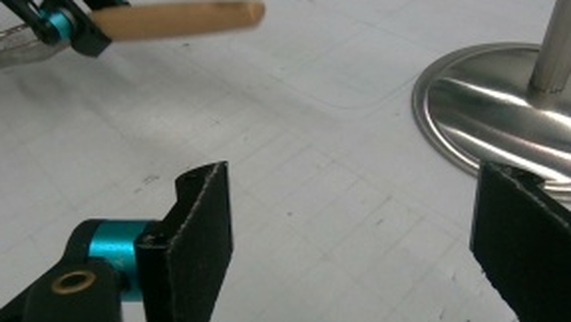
| camera-to-point x=446, y=261 distance (mm) | 189 |
| point x=237, y=289 z-depth (mm) | 191 |
| far object point x=64, y=163 vs point x=474, y=156 | point x=64, y=163 |
| point x=20, y=285 distance from lens (mm) | 205 |
